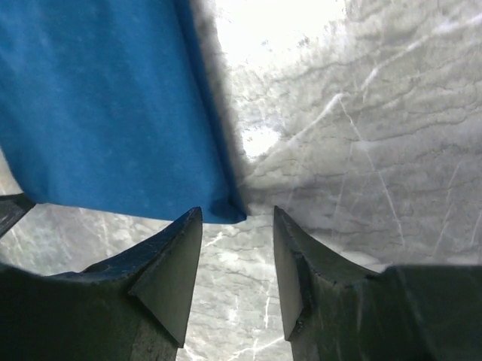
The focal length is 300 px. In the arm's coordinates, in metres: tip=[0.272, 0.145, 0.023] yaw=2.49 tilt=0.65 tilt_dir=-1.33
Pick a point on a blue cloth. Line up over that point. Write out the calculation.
Blue cloth: at (111, 125)
Spot straight below the gripper: (248, 204)
Offset right in the image: about -0.081 m
Offset up in the image: about 0.035 m
Image right, in the arm's axes = (cos(yaw), sin(yaw)) = (cos(2.49), sin(2.49)) = (-0.795, 0.606)
Image up, in the arm's axes = (-sin(yaw), cos(yaw)) = (-0.606, -0.795)
Move = offset right * image right + offset up * image up = -0.081 * (-0.795, 0.606) + 0.035 * (-0.606, -0.795) = (0.043, -0.077) m
Target = tip + move = (0.272, 0.145) + (0.043, -0.077) = (0.315, 0.068) m
Length of the move = sqrt(0.043^2 + (-0.077)^2) = 0.088 m
Lined up already (within 0.02 m)? 0.088 >= 0.02, so no
